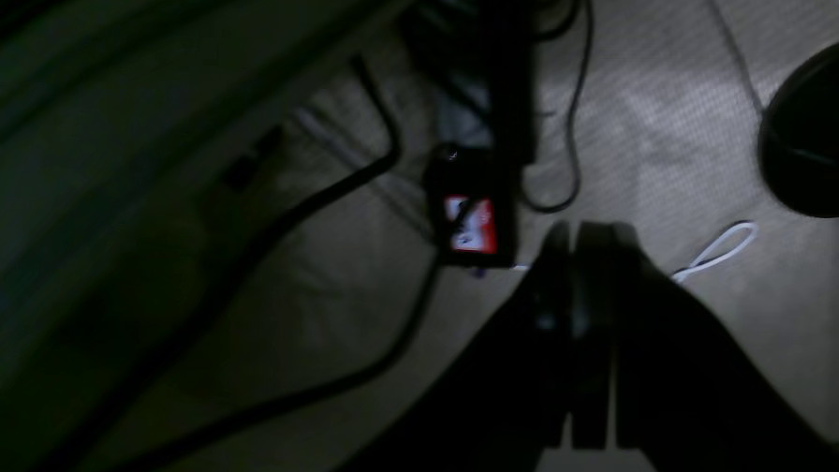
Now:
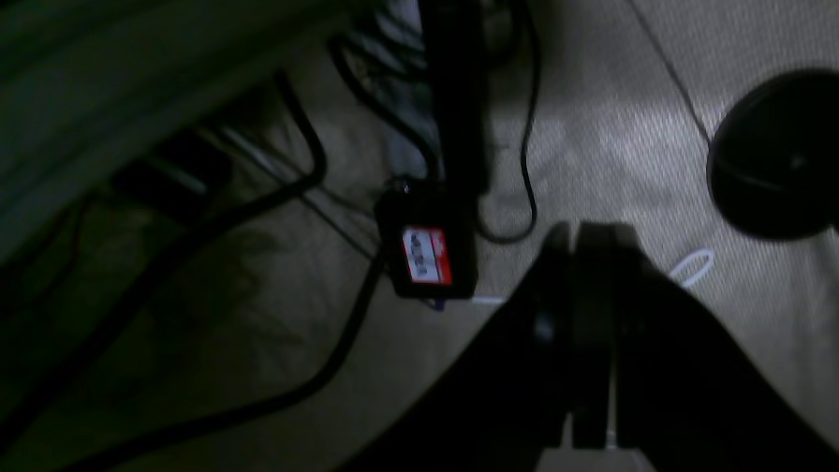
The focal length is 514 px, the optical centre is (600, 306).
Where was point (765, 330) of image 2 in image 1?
[803, 303]
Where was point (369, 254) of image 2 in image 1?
[413, 221]
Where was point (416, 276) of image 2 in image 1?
[459, 244]
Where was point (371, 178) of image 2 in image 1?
[417, 143]
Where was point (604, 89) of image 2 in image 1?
[657, 54]
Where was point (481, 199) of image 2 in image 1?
[526, 169]
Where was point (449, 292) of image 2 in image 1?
[491, 260]
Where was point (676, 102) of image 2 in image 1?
[731, 69]
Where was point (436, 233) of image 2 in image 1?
[482, 202]
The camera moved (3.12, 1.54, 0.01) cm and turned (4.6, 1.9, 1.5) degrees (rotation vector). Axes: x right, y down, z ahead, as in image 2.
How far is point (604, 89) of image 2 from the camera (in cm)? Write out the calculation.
Match in image 1: (657, 54)
Lens distortion: small
Without the rotation = (657, 54) rotated by (-4.6, -1.9, -1.5) degrees = (632, 103)
Parallax in x = 632 - 604 = 28 px
Pixels from centre = 632 - 600 = 32 px
Depth = (focal length × move right - pixels from centre × move ahead) / parallax = (514 × 3.12 - 32 × 0.01) / 28 = (1603.68 - 0.32) / 28 = 1603.36 / 28 = 57.3 cm
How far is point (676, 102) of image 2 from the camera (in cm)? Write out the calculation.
Match in image 1: (731, 69)
Lens distortion: small
Without the rotation = (731, 69) rotated by (-4.6, -1.9, -1.5) degrees = (704, 116)
Parallax in x = 704 - 676 = 28 px
Pixels from centre = 704 - 600 = 104 px
Depth = (focal length × move right - pixels from centre × move ahead) / parallax = (514 × 3.12 - 104 × 0.01) / 28 = (1603.68 - 1.04) / 28 = 1602.64 / 28 = 57.2 cm
